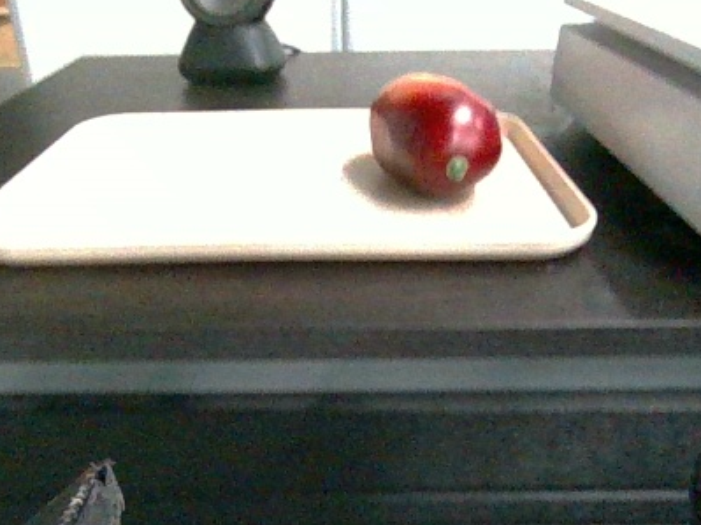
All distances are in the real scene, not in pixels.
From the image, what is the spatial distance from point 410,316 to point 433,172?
0.354 ft

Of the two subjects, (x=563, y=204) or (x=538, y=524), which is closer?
(x=538, y=524)

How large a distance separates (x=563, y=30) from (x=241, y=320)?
0.35 metres

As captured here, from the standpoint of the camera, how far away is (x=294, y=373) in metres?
0.29

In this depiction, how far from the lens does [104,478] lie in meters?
0.09

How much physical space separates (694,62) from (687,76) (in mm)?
16

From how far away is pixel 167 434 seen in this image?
0.975ft

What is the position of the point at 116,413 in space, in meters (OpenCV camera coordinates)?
(-0.100, 0.065, 0.296)

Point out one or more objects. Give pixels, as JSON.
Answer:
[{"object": "flat beige tray", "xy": [201, 204]}]

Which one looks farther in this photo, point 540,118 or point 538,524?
point 540,118

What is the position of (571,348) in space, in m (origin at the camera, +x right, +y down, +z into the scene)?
(0.088, 0.035, 0.280)

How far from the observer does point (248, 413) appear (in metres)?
0.29

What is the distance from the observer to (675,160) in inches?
13.20

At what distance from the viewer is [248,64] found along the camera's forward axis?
66.8cm

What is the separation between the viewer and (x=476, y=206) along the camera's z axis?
0.39 metres

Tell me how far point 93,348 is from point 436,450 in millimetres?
150

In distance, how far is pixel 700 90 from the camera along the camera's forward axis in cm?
31.8

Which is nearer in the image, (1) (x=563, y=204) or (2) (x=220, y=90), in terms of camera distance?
(1) (x=563, y=204)
